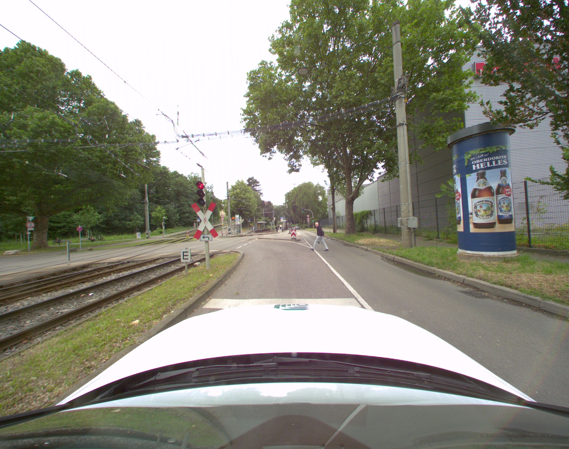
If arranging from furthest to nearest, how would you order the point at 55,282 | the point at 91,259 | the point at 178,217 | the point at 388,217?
the point at 178,217 → the point at 388,217 → the point at 91,259 → the point at 55,282

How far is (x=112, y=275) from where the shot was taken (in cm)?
872

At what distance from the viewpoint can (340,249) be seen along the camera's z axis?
13.1m

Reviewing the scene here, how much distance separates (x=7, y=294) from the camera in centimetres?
670

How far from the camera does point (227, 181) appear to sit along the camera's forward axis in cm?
4519

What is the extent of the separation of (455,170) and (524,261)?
10.5 feet

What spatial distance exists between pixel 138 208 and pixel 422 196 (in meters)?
60.8

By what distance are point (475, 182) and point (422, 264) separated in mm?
2997

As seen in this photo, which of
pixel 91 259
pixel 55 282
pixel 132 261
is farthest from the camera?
pixel 91 259

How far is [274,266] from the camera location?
799 centimetres

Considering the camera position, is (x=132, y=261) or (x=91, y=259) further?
(x=91, y=259)

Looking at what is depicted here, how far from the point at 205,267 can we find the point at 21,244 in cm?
4551

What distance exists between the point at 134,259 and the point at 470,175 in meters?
16.3

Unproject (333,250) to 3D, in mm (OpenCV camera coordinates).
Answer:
(2718, 1605, 12813)

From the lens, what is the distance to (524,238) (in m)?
8.26

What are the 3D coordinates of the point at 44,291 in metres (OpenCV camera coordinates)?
(-7.55, 2.08, 6.58)

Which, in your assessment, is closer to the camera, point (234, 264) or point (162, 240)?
point (234, 264)

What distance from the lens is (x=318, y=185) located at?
74983 mm

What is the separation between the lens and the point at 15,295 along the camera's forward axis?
591 centimetres

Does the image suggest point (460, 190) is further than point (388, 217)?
No

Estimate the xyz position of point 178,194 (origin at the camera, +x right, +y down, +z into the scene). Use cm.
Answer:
(-3370, -861, 6515)

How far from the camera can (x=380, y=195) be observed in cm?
2835

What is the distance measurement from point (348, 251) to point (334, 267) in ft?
16.0
